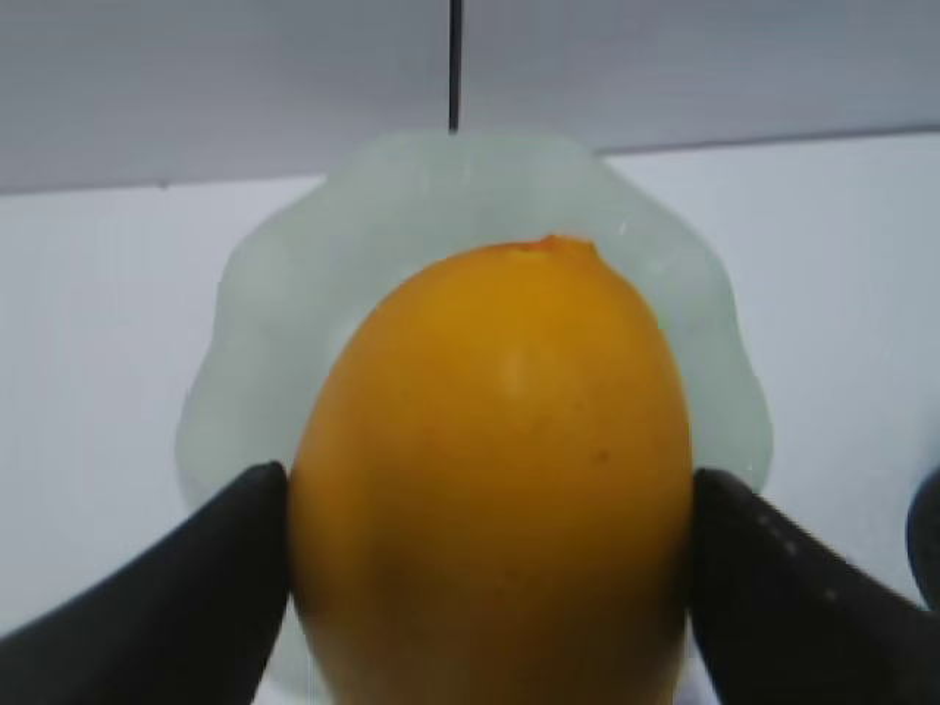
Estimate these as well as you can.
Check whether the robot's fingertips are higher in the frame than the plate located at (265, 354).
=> No.
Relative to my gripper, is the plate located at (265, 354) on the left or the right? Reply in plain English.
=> It's left for the plate located at (265, 354).
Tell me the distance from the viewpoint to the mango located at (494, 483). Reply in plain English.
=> 3.5 inches.
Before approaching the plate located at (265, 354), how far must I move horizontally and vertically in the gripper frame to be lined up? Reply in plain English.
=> It's 3.2 inches left and 1.3 inches down.
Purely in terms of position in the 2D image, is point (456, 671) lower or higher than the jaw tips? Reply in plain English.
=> Point (456, 671) is lower in the 2D image.
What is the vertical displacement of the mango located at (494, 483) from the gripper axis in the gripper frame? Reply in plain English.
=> The mango located at (494, 483) is 1.0 inches up.
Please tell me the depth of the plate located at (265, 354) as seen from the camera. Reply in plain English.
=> That's 10.9 inches.
